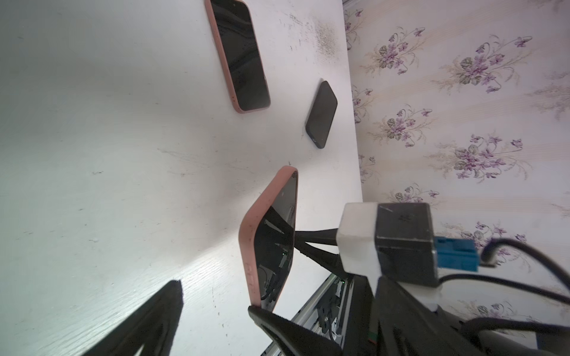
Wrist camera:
- How far off is point (169,130) from whoever took this picture? (in millimetres) Leave out the unit.
= 232
- Point (128,270) vs point (413,187), which is nearer the lens?
= point (128,270)
- distance camera point (400,147)
(in millimetres) Leave out the unit.
= 659
